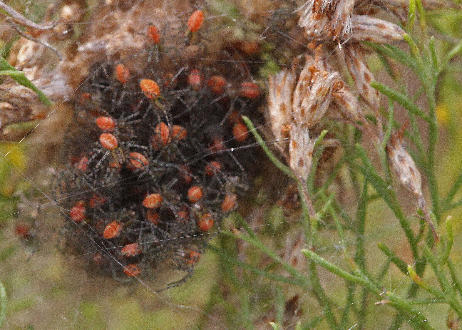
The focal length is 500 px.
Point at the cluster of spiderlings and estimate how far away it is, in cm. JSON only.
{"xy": [154, 161], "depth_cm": 5.5}
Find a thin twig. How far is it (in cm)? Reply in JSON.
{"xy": [33, 38], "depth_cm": 5.5}
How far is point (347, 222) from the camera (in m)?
0.06
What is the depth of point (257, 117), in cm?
6.1
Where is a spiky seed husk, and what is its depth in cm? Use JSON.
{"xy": [281, 102], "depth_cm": 5.4}
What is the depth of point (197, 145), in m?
0.06
